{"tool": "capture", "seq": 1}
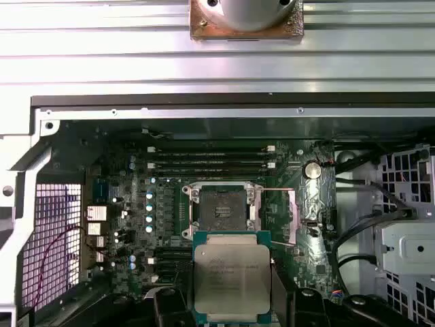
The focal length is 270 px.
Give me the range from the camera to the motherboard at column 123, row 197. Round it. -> Roughly 14 inches.
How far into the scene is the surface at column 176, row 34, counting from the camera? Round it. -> Roughly 15 inches.
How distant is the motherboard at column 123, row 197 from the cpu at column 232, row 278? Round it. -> Roughly 9 inches.
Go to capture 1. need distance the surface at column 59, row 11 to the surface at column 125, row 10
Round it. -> Roughly 4 inches.
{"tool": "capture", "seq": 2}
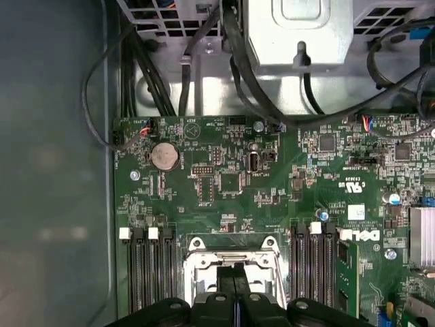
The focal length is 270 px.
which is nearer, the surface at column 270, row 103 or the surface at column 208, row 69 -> The surface at column 270, row 103.
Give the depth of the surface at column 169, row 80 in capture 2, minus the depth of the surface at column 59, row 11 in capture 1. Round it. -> -6 inches.
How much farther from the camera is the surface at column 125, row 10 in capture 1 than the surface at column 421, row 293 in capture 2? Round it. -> 7 inches.
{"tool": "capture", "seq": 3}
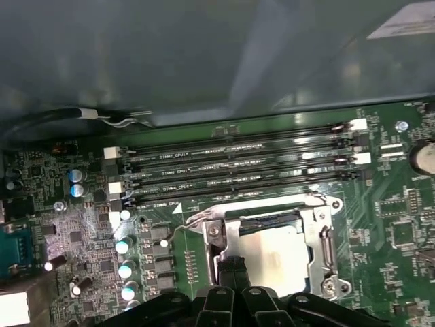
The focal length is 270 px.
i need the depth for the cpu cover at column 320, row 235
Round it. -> Roughly 7 inches.
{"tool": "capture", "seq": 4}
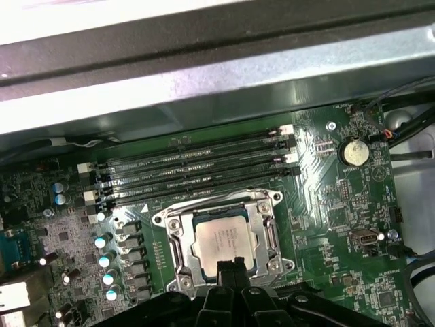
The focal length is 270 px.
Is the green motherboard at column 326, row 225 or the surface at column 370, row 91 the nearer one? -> The surface at column 370, row 91.
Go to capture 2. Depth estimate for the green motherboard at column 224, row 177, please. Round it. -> Roughly 8 inches.
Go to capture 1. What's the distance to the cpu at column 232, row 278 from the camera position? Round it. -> Roughly 6 inches.
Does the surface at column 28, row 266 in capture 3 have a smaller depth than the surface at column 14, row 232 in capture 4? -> Yes.
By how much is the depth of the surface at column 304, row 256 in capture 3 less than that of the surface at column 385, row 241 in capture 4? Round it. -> 2 inches.
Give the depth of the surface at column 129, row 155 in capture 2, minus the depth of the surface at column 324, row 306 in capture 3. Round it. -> 4 inches.
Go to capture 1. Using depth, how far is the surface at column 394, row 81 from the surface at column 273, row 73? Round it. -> Roughly 6 inches.
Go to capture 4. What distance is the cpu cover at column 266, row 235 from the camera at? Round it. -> Roughly 8 inches.
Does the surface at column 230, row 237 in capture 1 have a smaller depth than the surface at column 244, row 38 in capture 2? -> No.
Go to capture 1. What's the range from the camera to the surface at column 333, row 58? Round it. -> Roughly 14 inches.
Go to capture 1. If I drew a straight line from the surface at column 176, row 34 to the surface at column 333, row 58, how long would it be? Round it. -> Roughly 9 inches.
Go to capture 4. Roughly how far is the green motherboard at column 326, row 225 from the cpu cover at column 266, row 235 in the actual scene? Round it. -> Roughly 2 inches.
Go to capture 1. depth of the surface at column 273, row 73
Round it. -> Roughly 15 inches.
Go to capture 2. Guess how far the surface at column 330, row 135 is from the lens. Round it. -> Roughly 8 inches.
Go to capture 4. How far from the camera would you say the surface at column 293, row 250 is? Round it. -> Roughly 8 inches.
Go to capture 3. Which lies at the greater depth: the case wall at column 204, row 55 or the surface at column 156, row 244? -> The surface at column 156, row 244.
